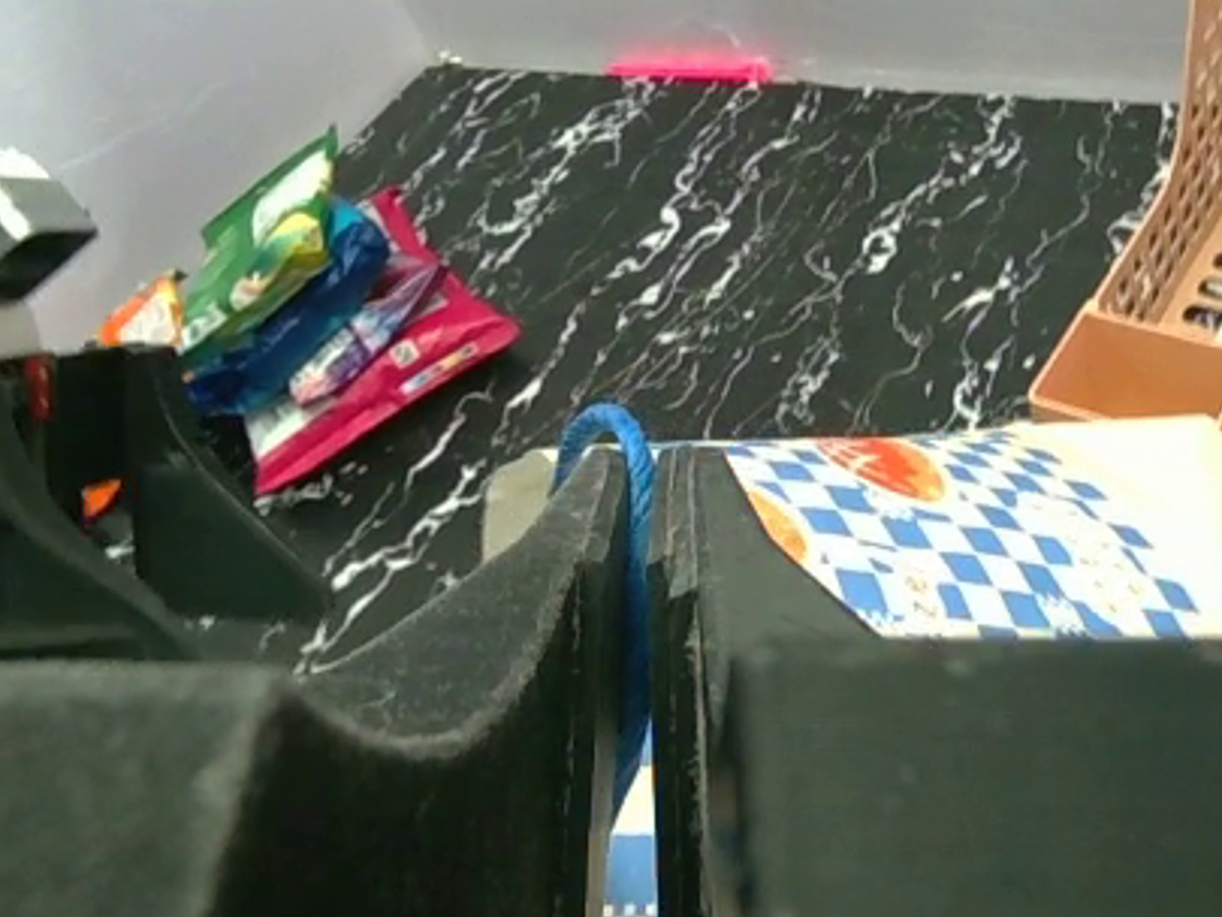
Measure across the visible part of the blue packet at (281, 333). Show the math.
Real size ~ 16.4 cm
Edges: (216, 414), (372, 223)
Apparent size = sqrt((372 - 216)**2 + (414 - 223)**2) = 247 px
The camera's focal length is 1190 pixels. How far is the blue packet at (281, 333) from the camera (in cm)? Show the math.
Distance from the camera = focal length * real size / apparent size = 1190 * 16.4 / 247 = 79.0 cm
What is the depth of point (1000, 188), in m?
0.797
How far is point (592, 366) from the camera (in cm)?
78.2
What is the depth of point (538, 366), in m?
0.798
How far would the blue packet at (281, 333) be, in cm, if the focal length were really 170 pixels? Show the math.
Distance from the camera = focal length * real size / apparent size = 170 * 16.4 / 247 = 11.3 cm
